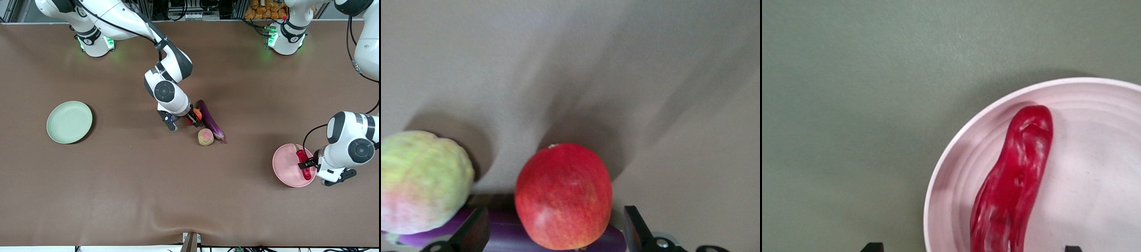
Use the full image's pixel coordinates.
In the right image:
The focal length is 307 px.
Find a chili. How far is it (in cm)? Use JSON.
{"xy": [1011, 200], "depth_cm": 18.1}
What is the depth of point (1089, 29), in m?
0.18
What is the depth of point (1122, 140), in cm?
19.2
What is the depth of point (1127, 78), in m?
0.19
